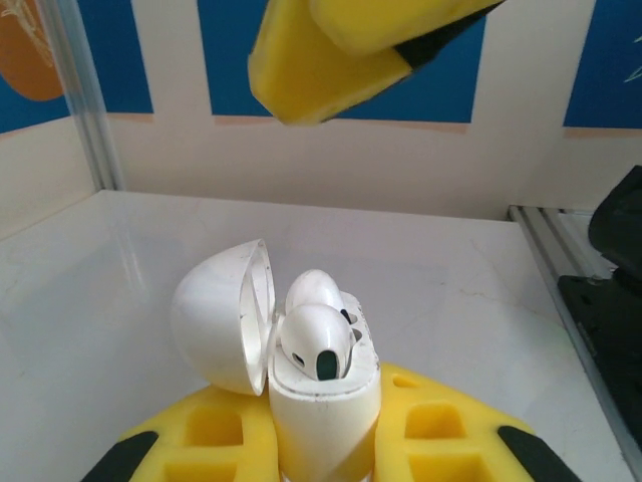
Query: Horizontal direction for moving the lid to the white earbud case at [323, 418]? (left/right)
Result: right
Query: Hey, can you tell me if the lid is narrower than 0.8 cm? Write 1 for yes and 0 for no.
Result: 0
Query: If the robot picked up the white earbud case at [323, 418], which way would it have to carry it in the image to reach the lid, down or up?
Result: up
